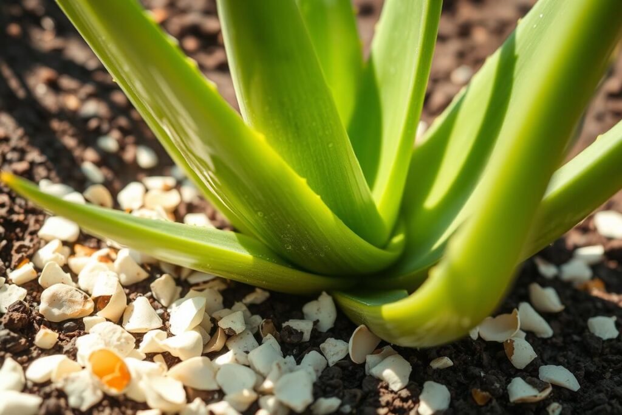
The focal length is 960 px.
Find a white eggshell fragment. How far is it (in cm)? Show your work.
Location: (559, 377)
Edge pixels: (539, 368), (579, 386)
Span in pixels = sqrt((579 - 539)**2 + (386 - 368)**2) = 44 px
Actual span ~ 1.2 cm
Depth = focal length * actual span / span in pixels = 960 * 1.2 / 44 = 26.2 cm
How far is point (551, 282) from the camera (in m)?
0.305
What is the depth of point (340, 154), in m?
0.249
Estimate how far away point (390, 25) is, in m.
0.283
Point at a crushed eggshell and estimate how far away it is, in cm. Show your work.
Location: (65, 303)
Edge pixels: (41, 302), (93, 304)
Span in pixels = sqrt((93 - 41)**2 + (304 - 302)**2) = 52 px
Actual span ~ 1.5 cm
Depth = focal length * actual span / span in pixels = 960 * 1.5 / 52 = 27.7 cm
